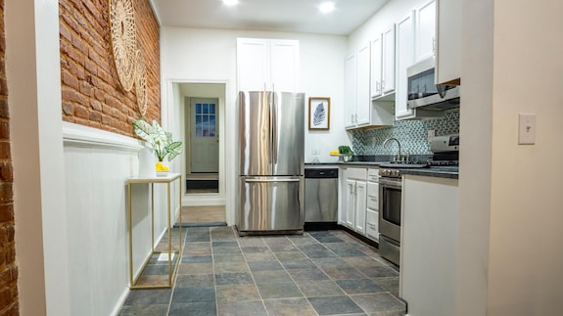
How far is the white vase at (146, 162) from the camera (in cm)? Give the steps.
Edges: (146, 147), (147, 178)
Actual size ≈ 23.7 cm
Apparent size = √((147 - 146)² + (178 - 147)²) = 31 px
Focal length ≈ 280 px
Distance from the camera = focal length × actual size / apparent size = 280 × 23.7 / 31 = 214.1 cm
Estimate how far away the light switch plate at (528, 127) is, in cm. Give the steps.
Edges: (527, 113), (526, 144)
Actual size ≈ 12.9 cm
Apparent size = √((527 - 526)² + (144 - 113)²) = 31 px
Distance from the camera = focal length × actual size / apparent size = 280 × 12.9 / 31 = 116.5 cm
